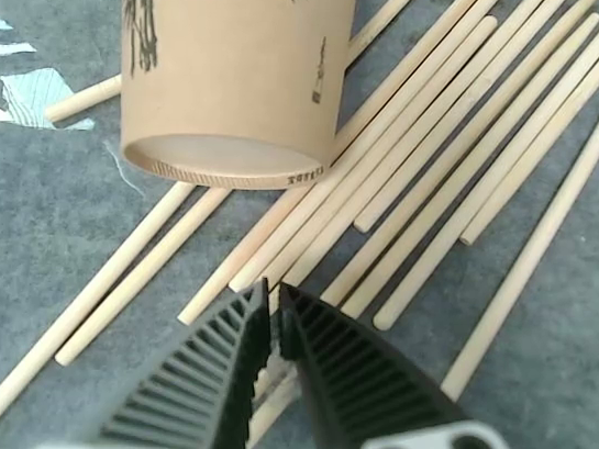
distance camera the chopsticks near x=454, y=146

roughly 15.6 centimeters

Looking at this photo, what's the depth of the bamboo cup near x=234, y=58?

roughly 10.2 centimeters

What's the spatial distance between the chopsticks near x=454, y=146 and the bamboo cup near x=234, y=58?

roughly 8.3 centimeters

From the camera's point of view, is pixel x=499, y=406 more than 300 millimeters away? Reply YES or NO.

NO

